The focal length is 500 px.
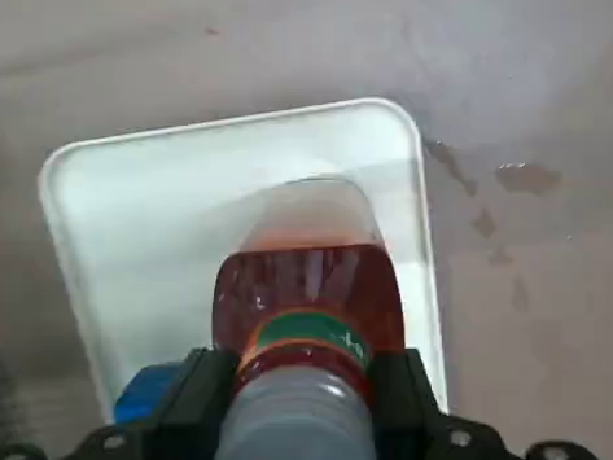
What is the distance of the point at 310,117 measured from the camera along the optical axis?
34.9 centimetres

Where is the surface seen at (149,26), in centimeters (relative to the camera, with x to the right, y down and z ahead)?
(-10.5, -13.8, 33.9)

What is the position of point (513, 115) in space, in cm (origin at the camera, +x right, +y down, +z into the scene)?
(14.6, -8.1, 34.2)

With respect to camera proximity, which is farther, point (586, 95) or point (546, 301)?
point (546, 301)

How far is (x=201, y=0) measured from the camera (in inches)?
13.12

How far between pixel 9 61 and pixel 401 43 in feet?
0.88

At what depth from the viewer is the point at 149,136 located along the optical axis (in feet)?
1.18

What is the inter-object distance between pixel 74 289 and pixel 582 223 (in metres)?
0.39

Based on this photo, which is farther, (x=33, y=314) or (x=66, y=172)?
(x=33, y=314)

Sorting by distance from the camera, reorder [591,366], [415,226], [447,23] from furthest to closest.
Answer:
[591,366] > [415,226] > [447,23]

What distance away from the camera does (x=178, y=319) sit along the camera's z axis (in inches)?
15.62

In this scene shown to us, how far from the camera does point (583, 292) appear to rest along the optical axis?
0.38m

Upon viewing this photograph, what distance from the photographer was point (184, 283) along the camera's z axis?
38.8 centimetres

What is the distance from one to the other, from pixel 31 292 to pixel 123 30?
0.21 m

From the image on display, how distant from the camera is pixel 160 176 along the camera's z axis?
367 millimetres

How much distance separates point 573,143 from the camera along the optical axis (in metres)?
0.34

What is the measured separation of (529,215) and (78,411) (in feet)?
1.28

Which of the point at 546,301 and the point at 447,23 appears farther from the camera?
the point at 546,301

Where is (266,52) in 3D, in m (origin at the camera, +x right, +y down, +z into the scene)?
(-0.027, -0.121, 0.340)

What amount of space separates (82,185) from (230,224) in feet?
0.36

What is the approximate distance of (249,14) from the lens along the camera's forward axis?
0.33 metres

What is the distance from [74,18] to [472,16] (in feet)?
0.88

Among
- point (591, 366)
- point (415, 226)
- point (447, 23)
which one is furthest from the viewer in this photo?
point (591, 366)
